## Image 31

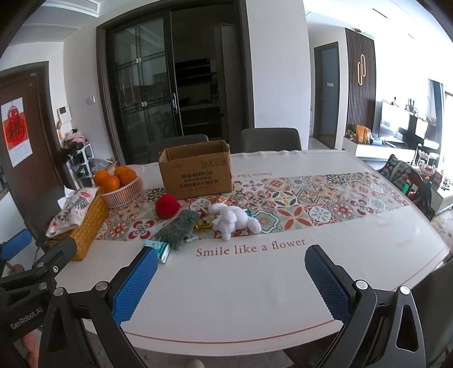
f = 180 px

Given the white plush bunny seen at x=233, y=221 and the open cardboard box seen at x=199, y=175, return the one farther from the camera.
the open cardboard box
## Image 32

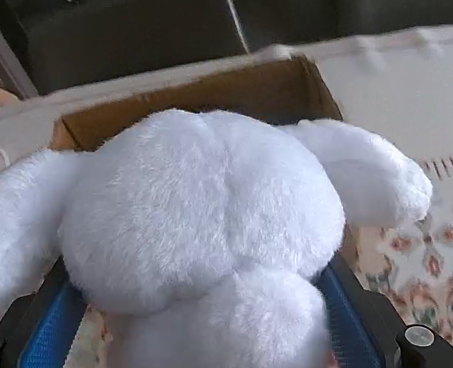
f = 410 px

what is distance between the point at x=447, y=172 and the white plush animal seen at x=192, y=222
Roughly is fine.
around 0.4 m
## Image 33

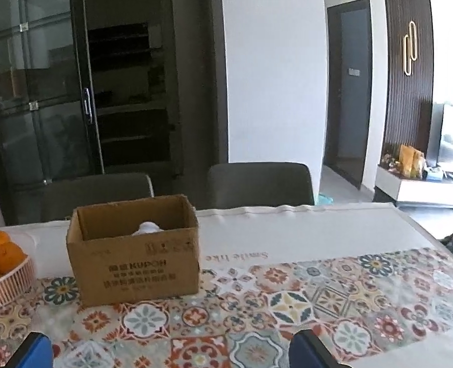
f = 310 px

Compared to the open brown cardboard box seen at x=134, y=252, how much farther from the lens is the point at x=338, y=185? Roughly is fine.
around 2.9 m
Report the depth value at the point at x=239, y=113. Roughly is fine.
around 1.7 m
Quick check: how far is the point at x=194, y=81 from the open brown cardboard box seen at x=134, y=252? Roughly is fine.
around 1.5 m
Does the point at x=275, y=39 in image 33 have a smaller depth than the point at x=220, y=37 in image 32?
no
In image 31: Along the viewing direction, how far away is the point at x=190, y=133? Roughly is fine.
around 3.5 m
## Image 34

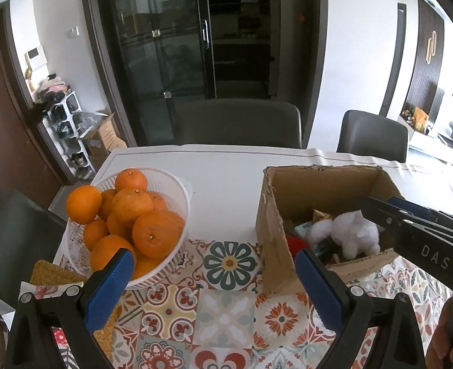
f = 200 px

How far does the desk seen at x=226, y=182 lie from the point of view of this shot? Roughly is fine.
around 0.5 m
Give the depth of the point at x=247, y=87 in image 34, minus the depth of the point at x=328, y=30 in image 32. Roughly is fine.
1.0 m
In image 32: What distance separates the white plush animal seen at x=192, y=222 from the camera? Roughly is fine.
around 0.1 m
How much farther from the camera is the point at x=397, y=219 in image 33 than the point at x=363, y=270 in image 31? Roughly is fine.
0.6 m
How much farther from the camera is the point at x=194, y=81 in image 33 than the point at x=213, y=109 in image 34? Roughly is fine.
1.3 m
